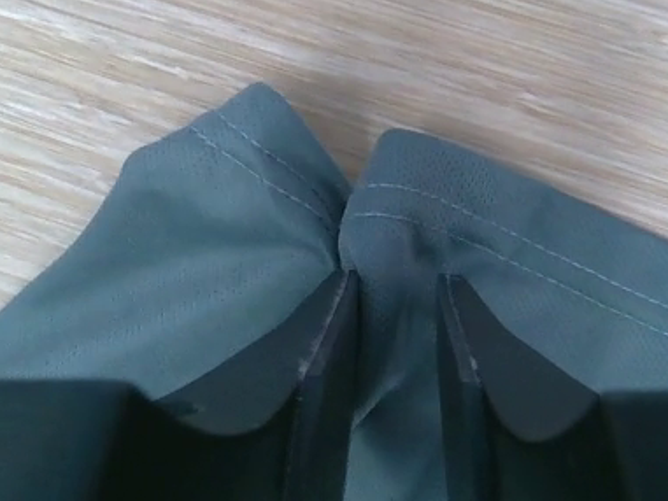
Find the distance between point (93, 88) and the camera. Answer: 18.0cm.
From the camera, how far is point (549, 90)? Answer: Maybe 15.8cm.
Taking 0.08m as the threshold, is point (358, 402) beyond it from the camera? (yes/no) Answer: yes
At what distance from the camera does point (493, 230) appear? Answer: Maybe 15.6cm.
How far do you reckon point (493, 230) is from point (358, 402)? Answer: 5.0cm or so.
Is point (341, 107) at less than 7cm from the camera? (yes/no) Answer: no
